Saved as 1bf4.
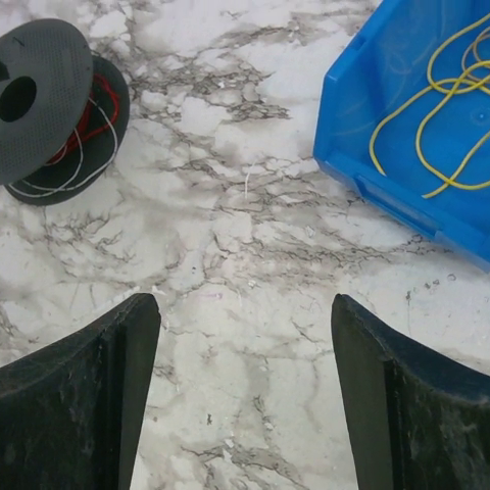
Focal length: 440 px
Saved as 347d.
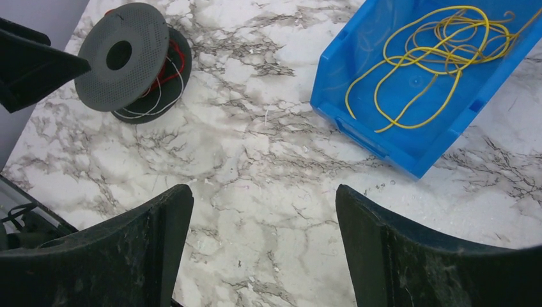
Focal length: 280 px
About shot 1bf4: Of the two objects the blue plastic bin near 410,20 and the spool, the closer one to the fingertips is the blue plastic bin.
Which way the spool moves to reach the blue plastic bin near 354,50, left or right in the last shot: right.
